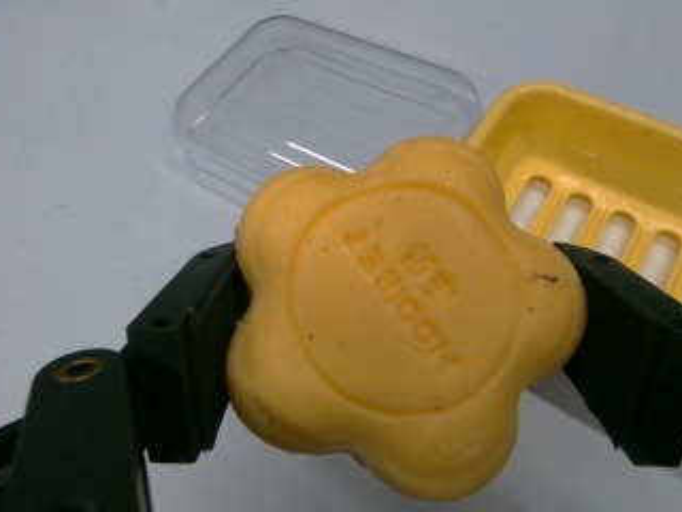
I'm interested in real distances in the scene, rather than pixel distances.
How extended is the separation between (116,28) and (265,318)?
291 mm

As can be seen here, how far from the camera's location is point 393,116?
0.23 meters

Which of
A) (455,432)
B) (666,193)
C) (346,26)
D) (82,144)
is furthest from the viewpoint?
(346,26)

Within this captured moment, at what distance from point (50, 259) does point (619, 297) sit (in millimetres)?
224

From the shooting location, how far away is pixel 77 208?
8.82 inches

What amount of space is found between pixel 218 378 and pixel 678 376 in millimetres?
70

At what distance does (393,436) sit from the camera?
0.07 m

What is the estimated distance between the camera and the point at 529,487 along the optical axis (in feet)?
0.48

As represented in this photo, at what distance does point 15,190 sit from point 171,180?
80 mm

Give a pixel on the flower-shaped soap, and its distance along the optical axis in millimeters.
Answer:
(401, 321), 67 millimeters

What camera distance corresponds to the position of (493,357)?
6.7cm

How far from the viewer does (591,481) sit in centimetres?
14.7

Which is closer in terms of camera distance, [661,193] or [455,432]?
[455,432]

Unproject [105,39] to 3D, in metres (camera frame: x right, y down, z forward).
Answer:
(-0.142, -0.131, 0.284)

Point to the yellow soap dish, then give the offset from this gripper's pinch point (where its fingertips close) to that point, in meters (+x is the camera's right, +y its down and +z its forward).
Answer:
(653, 161), offset (0.107, -0.043, 0.060)

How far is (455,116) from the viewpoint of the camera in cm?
22.4

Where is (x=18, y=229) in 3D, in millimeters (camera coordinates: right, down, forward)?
(-152, -13, 222)

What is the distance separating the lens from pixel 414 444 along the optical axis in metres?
0.06

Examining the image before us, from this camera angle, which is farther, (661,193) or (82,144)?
(82,144)
